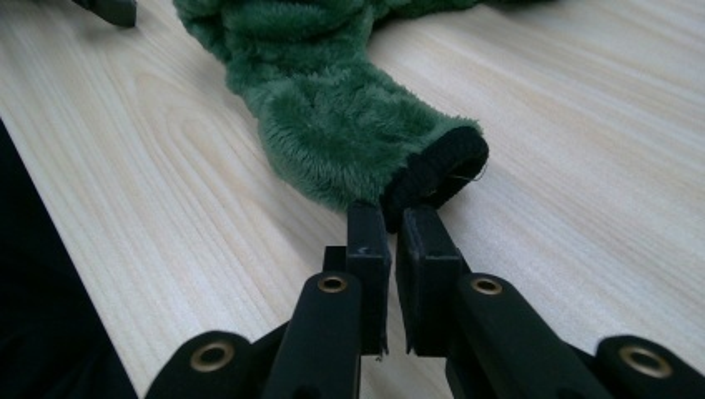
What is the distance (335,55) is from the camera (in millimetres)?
154

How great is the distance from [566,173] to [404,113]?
7.1 centimetres

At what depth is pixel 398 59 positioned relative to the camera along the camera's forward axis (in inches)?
6.87

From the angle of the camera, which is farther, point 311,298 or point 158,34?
point 158,34

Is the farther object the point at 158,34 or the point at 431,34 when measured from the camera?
the point at 158,34

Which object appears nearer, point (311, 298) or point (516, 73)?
point (311, 298)

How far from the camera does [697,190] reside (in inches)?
4.92

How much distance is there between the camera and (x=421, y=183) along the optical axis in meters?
0.096

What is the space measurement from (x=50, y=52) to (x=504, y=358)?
0.950ft

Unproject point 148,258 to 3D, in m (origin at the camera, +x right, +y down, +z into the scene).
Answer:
(-0.081, 0.024, 0.143)

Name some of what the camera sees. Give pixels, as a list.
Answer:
- fuzzy green sleeve (333, 107)

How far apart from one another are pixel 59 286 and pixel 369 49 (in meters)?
0.263

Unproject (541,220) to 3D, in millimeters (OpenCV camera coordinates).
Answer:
(67, 8, 128)

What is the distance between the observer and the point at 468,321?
62 mm

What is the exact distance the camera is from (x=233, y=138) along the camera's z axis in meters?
0.165

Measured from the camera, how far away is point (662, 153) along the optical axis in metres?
0.133

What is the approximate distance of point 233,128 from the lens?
6.63 inches

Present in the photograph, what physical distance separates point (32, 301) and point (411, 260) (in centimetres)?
29.2
